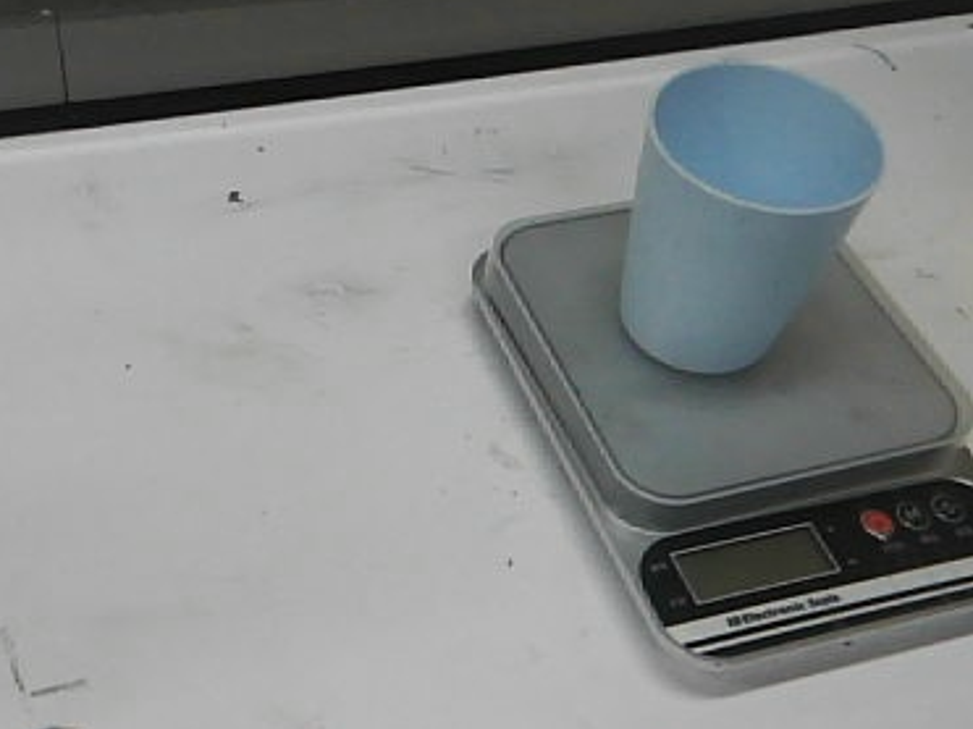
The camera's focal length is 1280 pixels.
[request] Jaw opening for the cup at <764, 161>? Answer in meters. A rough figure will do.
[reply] 0.06 meters
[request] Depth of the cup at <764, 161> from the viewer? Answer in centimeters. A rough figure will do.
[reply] 44 centimeters
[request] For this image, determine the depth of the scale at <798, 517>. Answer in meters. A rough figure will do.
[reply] 0.44 meters
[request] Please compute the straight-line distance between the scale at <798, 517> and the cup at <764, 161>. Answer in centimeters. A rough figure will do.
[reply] 12 centimeters
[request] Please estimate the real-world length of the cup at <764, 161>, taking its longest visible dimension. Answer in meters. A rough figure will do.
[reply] 0.10 meters
